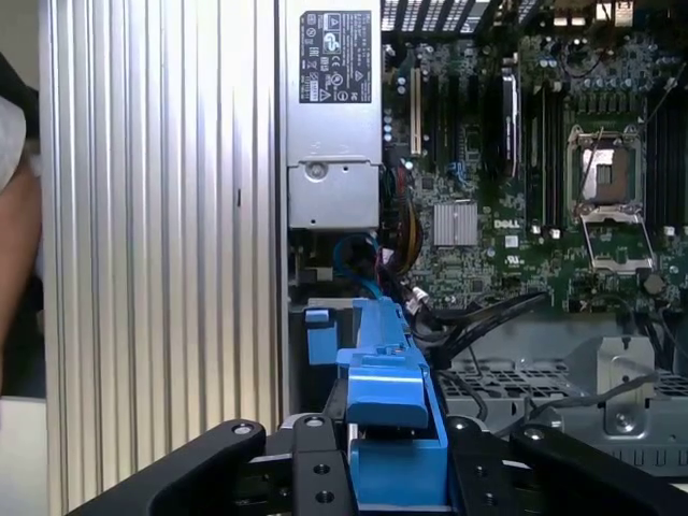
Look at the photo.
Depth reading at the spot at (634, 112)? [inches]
Around 16.9 in.
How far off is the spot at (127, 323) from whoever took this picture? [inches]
Around 18.4 in.
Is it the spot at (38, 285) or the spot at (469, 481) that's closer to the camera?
The spot at (469, 481).
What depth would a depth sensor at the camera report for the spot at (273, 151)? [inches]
Around 18.3 in.
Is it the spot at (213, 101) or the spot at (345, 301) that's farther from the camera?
The spot at (213, 101).
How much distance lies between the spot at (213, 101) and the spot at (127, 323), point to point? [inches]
Around 10.3 in.
